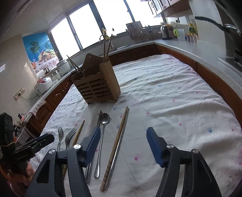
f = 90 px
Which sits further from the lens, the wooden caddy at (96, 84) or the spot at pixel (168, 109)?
The wooden caddy at (96, 84)
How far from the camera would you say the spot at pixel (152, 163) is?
0.137m
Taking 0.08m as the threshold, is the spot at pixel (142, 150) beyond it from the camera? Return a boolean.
True
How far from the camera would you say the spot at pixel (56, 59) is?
1.683m
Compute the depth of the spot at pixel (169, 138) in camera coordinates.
0.162m
